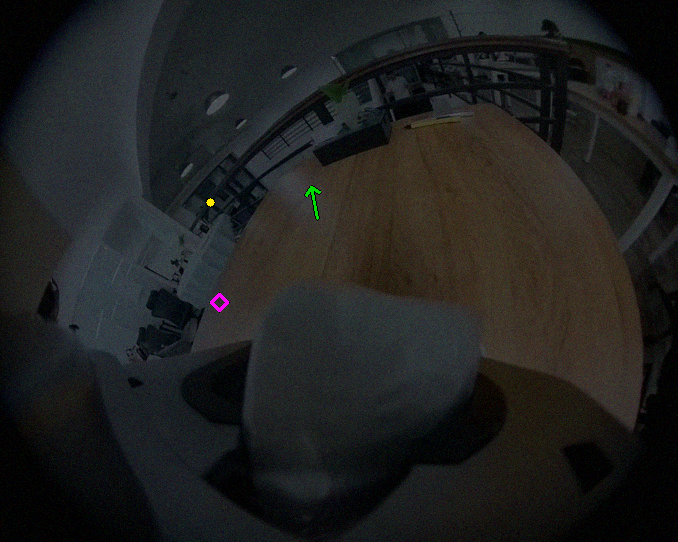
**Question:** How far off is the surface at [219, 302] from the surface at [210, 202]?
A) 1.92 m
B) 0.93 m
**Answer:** A

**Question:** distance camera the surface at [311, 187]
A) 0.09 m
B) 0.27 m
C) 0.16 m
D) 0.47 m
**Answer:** D

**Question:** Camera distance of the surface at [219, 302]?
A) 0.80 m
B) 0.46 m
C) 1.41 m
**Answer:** B

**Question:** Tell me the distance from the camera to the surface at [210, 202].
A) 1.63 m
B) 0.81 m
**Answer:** A

